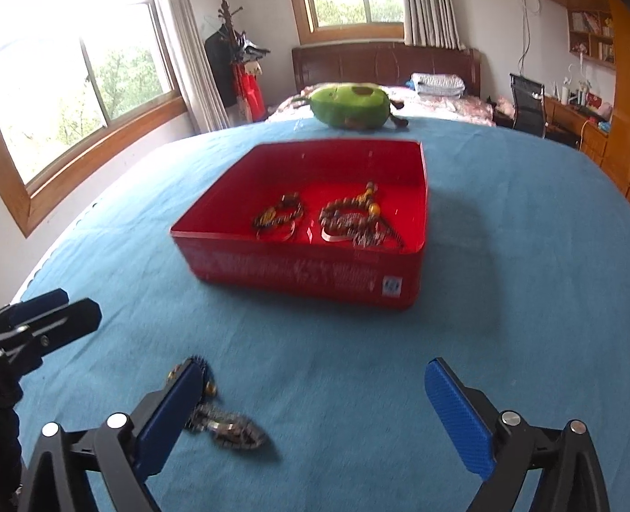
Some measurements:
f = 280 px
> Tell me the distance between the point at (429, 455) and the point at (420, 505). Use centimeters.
Roughly 3.8 cm.
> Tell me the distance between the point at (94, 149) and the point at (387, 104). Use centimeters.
Roughly 154.4 cm.
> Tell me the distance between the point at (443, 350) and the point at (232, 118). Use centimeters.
Roughly 249.1 cm.
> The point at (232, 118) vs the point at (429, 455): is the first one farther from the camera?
Yes.
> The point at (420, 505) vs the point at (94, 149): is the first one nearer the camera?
Yes.
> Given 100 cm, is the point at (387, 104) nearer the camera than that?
Yes.
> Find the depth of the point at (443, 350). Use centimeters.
Roughly 19.7 cm.
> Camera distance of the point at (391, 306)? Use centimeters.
Roughly 23.1 cm.
